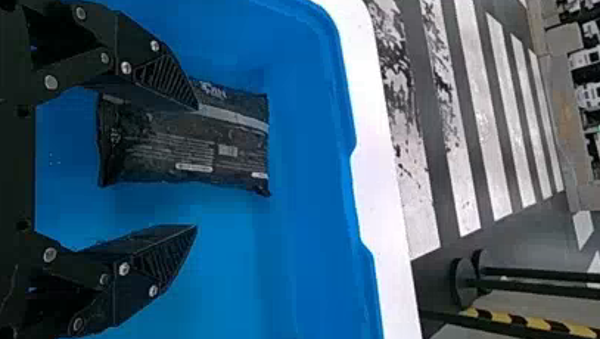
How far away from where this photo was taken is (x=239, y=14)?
0.231 m

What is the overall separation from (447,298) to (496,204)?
128.9 centimetres

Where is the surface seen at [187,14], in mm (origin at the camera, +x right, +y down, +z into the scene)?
(-77, -108, 220)

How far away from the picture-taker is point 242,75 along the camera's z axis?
0.297 metres

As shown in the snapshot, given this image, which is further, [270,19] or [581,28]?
[581,28]

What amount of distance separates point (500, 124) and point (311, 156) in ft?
12.193

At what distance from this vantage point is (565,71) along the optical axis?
19.481 ft

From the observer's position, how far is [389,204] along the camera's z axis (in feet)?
1.339

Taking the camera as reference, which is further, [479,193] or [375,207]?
[479,193]

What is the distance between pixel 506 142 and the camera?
3.340m

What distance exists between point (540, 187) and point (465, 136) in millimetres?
2268

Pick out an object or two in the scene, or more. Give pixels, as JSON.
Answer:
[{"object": "lone black packet", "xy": [226, 151]}]

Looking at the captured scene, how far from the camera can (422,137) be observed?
2.110 meters

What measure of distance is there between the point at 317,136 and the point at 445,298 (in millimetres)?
2149

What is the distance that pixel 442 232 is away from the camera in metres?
2.110

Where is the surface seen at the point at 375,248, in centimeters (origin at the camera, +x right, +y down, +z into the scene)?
(8.8, 9.3, 37.4)

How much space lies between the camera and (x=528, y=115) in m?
4.165
